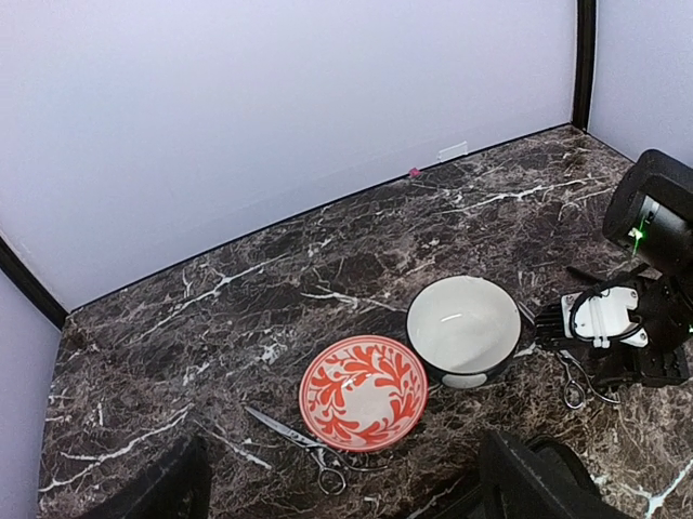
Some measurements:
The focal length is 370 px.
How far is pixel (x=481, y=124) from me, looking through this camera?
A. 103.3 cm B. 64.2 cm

B

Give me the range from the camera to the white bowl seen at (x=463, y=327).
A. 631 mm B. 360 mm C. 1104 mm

B

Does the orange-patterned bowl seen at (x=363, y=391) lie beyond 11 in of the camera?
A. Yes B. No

A

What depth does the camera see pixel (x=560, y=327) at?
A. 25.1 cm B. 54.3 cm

A

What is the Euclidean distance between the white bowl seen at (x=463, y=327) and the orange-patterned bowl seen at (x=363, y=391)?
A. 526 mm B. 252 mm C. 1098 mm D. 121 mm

D

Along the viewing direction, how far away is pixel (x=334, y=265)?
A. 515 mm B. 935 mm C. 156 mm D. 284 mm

A

